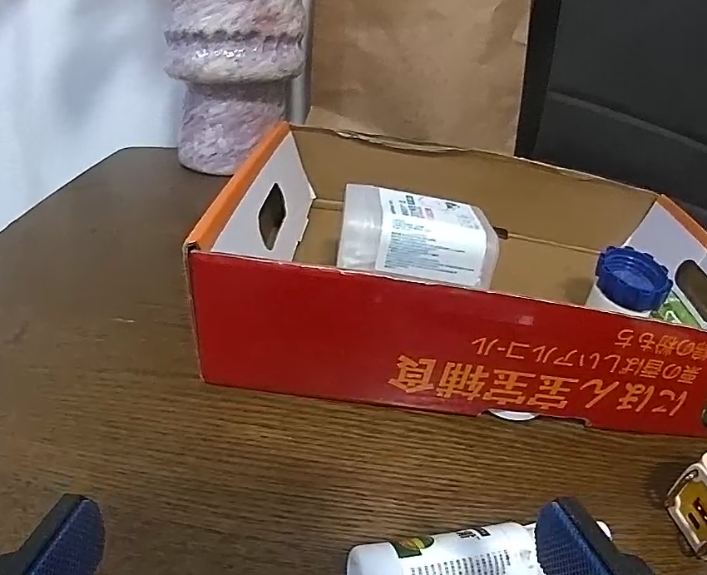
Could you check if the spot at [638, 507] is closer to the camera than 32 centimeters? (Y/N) Y
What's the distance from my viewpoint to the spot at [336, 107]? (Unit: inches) 19.0
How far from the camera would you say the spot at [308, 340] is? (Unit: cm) 20.9
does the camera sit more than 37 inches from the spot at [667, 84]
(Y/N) N
